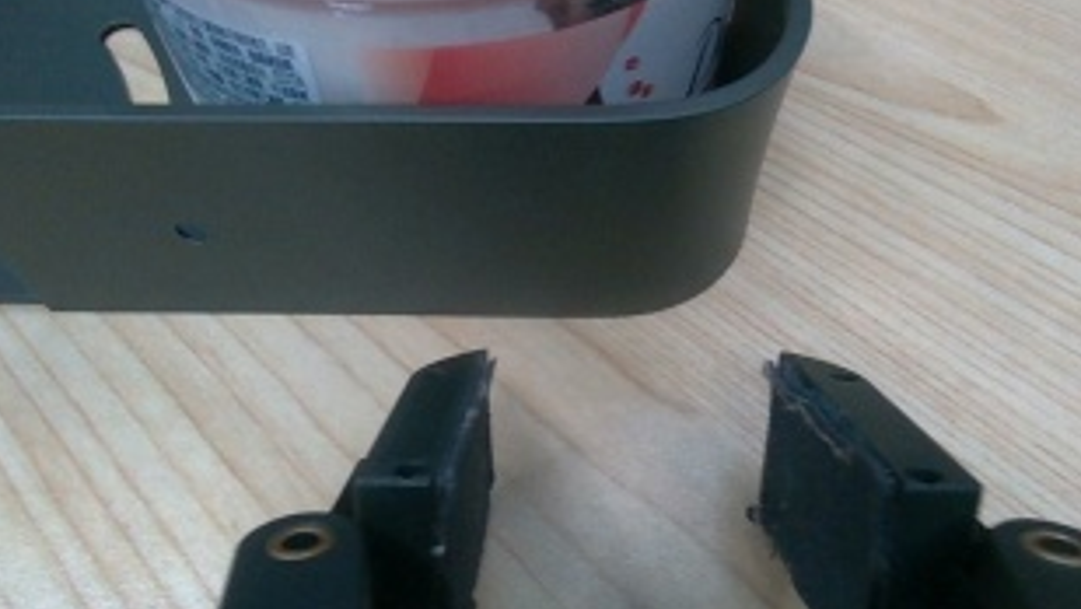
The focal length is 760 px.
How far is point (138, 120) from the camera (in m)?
0.09
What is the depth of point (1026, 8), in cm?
17.0
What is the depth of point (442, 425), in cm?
7.9
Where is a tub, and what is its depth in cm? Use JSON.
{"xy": [428, 19], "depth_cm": 8.6}
